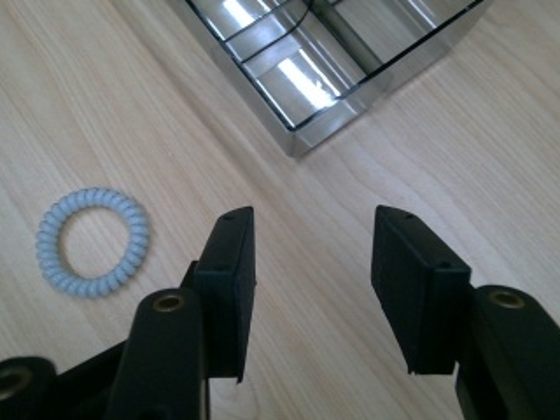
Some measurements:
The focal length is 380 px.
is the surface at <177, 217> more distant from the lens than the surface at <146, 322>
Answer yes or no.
Yes.
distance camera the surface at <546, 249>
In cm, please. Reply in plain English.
About 19.0 centimetres.
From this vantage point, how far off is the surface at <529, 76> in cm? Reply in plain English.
I'd estimate 20.9 centimetres.
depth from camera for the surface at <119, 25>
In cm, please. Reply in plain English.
20.9 centimetres.
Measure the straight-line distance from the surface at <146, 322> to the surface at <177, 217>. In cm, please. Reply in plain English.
12.9 centimetres
